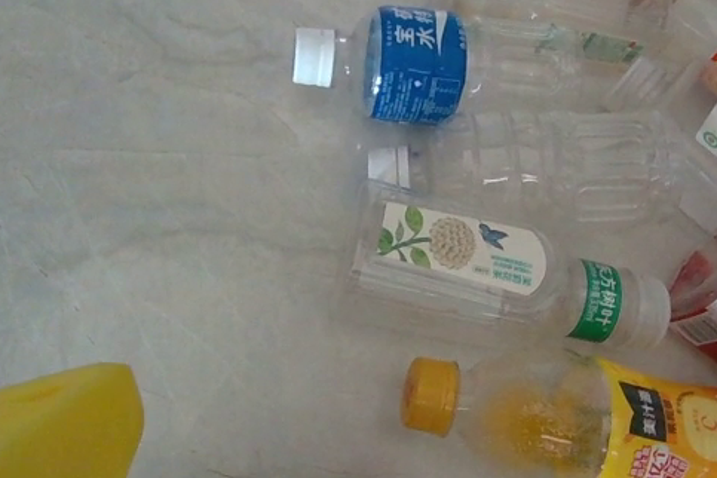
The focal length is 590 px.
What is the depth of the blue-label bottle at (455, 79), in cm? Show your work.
True size ≈ 5.2 cm
Edge pixels: (453, 113), (461, 18)
Size in pixels = sqrt((461 - 453)^2 + (113 - 18)^2) = 95 px
Depth = focal length * true size / size in pixels = 590 * 5.2 / 95 = 32.3 cm
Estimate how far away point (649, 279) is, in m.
0.29
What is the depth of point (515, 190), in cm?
28.9
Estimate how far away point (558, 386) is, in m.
0.25
